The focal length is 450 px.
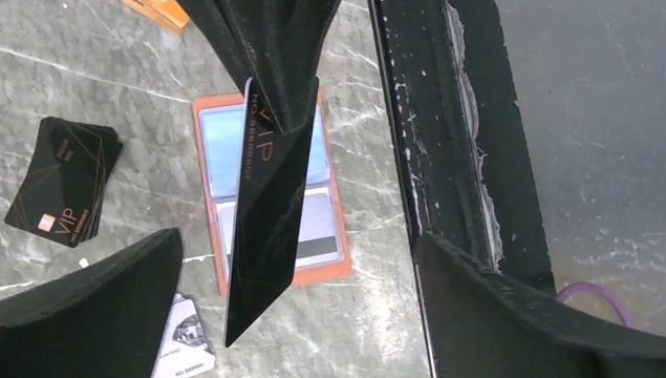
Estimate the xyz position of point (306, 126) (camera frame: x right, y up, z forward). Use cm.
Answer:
(-0.9, 2.1, 14.9)

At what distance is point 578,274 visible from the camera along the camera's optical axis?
0.415 metres

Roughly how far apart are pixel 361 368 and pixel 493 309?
30.2cm

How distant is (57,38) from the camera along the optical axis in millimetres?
343

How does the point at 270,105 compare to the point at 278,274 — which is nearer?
the point at 270,105

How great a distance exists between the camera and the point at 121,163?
342 mm

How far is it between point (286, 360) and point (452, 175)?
0.684 ft

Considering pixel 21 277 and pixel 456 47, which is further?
pixel 456 47

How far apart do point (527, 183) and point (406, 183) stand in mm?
113

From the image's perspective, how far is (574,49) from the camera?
1.462ft

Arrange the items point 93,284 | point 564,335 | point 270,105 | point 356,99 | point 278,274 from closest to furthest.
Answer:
1. point 564,335
2. point 93,284
3. point 270,105
4. point 278,274
5. point 356,99

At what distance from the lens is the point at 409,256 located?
386 millimetres

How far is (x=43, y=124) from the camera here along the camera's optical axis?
331 mm

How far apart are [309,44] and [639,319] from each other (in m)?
0.447

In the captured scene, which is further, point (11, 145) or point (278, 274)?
point (11, 145)

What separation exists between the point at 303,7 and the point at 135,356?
9.7cm

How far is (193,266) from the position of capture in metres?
0.345

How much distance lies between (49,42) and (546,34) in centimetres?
43.9

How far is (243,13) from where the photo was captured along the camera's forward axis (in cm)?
10.0

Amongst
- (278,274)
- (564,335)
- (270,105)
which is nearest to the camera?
(564,335)

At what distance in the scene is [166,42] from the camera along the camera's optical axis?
0.361 meters

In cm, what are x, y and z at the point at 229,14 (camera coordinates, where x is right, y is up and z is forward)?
(-2.4, 4.0, 10.3)

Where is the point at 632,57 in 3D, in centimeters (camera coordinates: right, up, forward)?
(30.1, 13.2, 46.1)
